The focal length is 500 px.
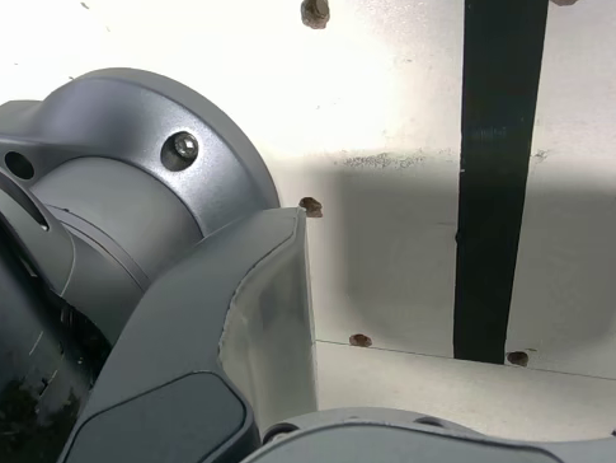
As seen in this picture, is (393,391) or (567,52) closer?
(567,52)

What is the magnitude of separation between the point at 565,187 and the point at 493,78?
0.136 feet

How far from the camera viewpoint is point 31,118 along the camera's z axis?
17.7 cm

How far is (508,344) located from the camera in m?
0.195

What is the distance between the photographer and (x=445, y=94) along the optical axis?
0.482 feet

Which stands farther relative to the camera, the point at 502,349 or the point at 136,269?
the point at 502,349

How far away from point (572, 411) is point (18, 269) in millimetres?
214

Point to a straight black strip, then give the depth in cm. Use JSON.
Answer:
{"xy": [494, 144], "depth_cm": 15.1}

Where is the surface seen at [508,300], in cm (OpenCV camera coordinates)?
(7.4, 2.6, 18.3)

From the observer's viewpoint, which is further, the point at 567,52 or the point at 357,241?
the point at 357,241

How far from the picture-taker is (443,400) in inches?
8.93

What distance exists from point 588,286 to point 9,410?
176 mm

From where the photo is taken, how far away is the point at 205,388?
0.233 feet

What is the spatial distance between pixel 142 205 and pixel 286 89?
59mm

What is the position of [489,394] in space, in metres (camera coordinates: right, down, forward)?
(0.080, 0.072, 0.216)

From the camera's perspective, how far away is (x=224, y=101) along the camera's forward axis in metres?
0.169

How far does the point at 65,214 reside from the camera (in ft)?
0.460

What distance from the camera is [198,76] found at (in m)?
0.167
